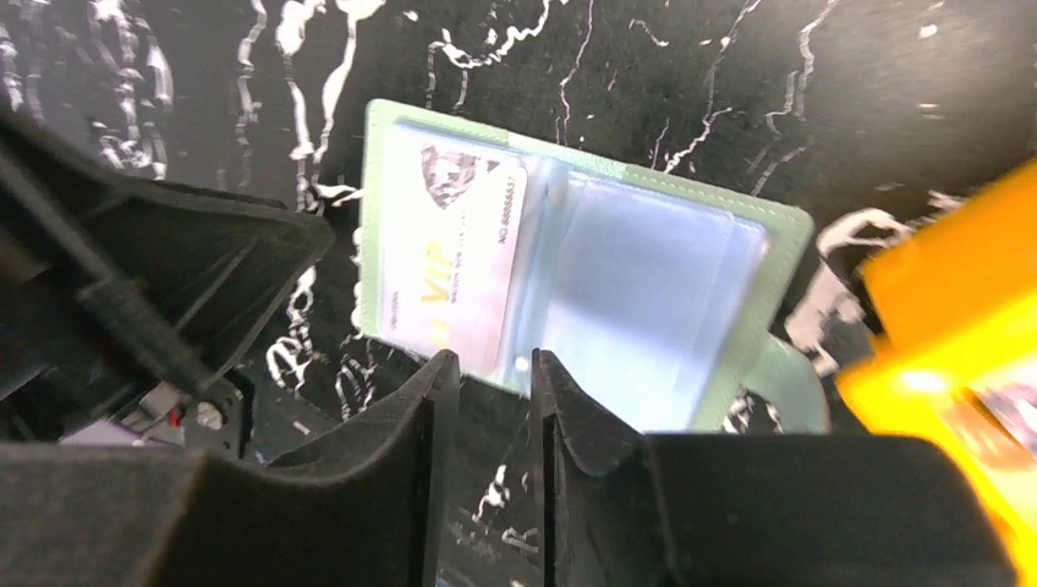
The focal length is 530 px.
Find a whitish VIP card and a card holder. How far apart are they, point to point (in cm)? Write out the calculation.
Whitish VIP card: at (451, 180), depth ≈ 19.2 cm
Card holder: at (538, 247), depth ≈ 19.1 cm
Difference in the image plane ≈ 4.0 cm
Depth difference = 19.2 - 19.1 = 0.1 cm
Total distance = √(difference in the image plane² + depth difference²) = √(4.0² + 0.1²) = 4.0 cm
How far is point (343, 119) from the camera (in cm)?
21.5
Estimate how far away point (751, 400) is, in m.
0.19
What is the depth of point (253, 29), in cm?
21.7
